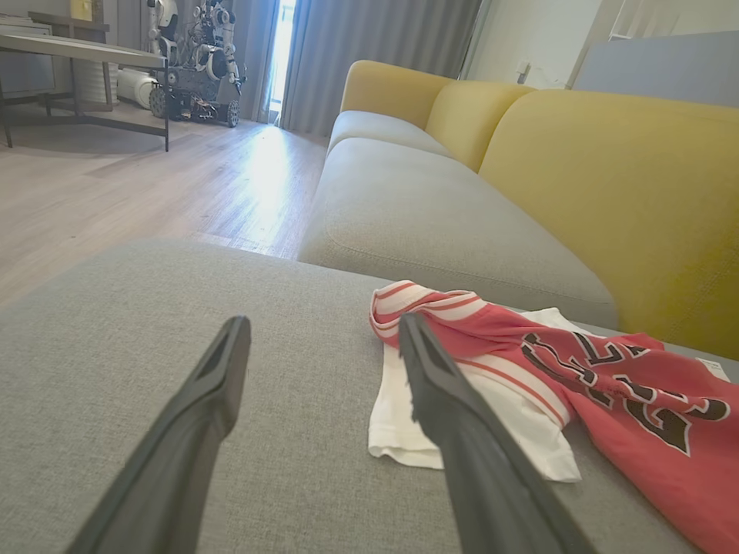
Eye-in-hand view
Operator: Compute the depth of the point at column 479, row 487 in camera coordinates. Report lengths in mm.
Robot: 62 mm
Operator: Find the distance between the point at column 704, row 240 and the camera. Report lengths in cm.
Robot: 62.6 cm
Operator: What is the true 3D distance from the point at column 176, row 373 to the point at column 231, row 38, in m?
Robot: 3.380 m
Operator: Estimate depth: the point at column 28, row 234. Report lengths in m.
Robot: 0.955 m
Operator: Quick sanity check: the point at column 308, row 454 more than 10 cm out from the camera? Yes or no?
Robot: yes
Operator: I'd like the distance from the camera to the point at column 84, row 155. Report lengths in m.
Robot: 1.603 m
